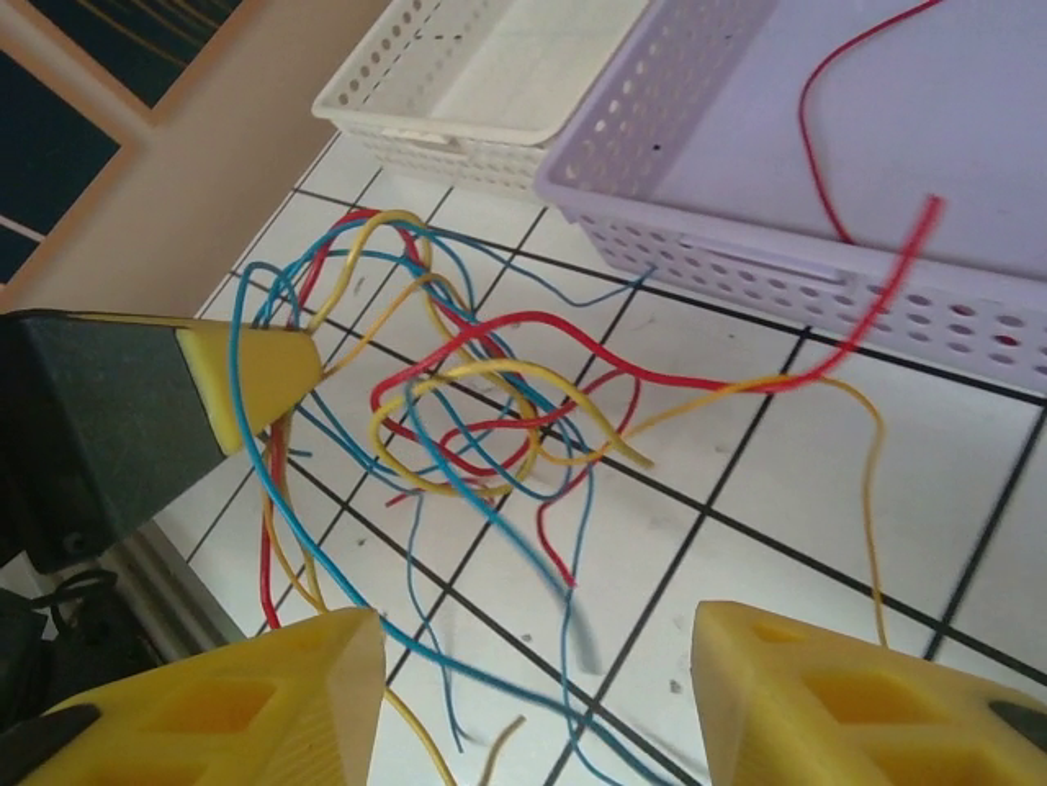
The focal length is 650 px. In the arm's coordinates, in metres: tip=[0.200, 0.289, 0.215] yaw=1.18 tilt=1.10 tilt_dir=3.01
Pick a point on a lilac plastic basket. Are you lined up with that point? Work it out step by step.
Lilac plastic basket: pixel (663, 184)
Where the gripper would land if lowered vertically: (777, 745)
Offset right in the image ≈ 0.001 m
Offset up in the image ≈ 0.304 m
Image right, in the arm's axes = (cos(yaw), sin(yaw)) = (cos(1.18), sin(1.18)) = (0.381, 0.925)
Image up, in the arm's axes = (-sin(yaw), cos(yaw)) = (-0.925, 0.381)
Move = offset right · image right + offset up · image up = 0.001 · (0.381, 0.925) + 0.304 · (-0.925, 0.381) = (-0.281, 0.117) m
New position = tip + move = (0.200, 0.289) + (-0.281, 0.117) = (-0.081, 0.406) m
Length of the move = √((-0.281)² + 0.117²) = 0.304 m
Lined up (within 0.02 m)? 0.304 ≥ 0.02, so no
